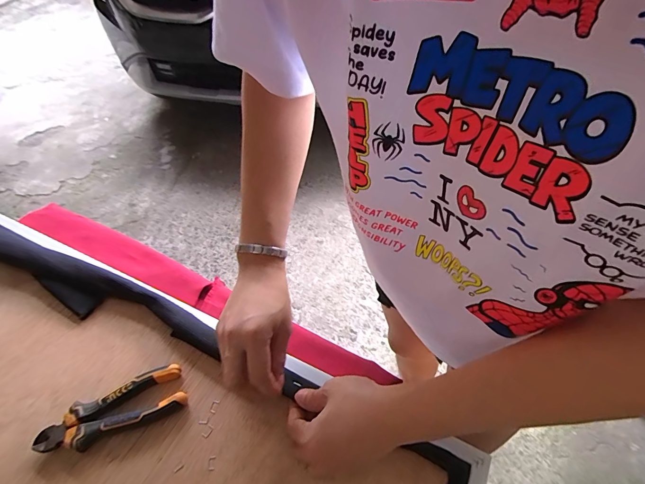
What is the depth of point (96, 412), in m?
0.384
